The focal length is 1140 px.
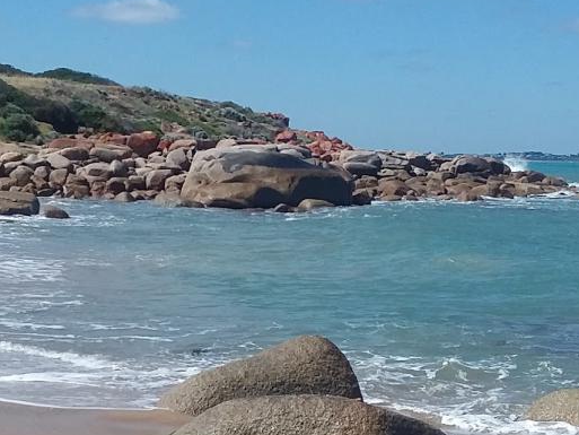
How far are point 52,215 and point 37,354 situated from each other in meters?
20.2

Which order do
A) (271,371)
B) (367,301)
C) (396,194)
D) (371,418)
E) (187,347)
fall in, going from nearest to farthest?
(371,418) → (271,371) → (187,347) → (367,301) → (396,194)

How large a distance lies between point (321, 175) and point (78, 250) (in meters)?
18.7

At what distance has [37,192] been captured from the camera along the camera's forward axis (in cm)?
3905

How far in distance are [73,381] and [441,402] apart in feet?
10.7

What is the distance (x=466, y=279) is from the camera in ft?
65.5

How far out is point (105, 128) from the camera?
61134 mm

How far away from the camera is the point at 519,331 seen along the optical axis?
14310 millimetres

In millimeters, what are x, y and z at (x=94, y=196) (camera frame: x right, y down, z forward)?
(-6879, -755, 39898)

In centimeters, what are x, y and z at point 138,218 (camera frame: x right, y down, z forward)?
(-429, 3, 3211)

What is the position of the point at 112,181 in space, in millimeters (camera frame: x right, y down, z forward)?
(-6275, -1275, 40157)

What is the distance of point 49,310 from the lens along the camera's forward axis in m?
14.4

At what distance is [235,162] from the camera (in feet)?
127

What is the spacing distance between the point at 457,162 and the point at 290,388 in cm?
4920

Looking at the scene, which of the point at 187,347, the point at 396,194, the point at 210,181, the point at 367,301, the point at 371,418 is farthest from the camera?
the point at 396,194

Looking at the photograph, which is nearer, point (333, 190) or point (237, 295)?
point (237, 295)

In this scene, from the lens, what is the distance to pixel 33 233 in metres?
26.2

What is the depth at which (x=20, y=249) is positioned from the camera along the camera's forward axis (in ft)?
73.7

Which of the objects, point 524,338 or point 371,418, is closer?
point 371,418

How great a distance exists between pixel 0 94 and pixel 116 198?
79.6 feet

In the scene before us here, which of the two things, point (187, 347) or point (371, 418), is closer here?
point (371, 418)

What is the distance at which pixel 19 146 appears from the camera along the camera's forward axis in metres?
50.5

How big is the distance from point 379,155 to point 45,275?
38.4 meters
